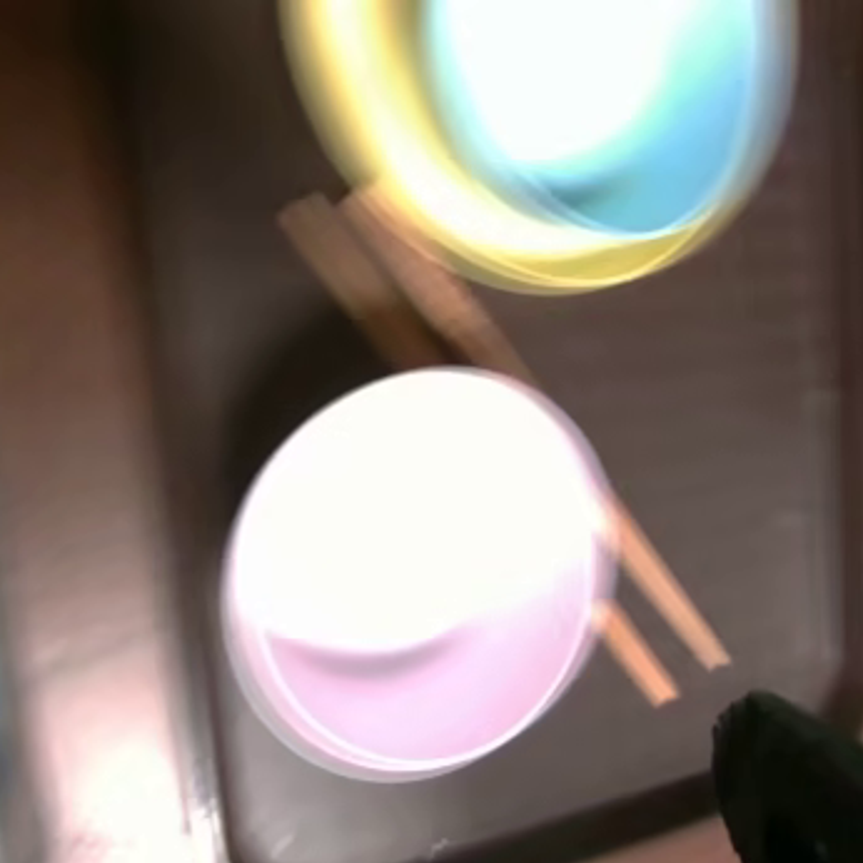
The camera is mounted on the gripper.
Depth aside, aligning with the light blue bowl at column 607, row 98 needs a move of 10.6 cm right and 5.8 cm up.
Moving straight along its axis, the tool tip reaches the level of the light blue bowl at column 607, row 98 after 25.2 cm.
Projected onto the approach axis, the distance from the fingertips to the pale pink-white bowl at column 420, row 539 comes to 16.4 cm.
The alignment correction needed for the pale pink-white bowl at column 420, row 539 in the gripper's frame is 3.5 cm right and 7.7 cm down.
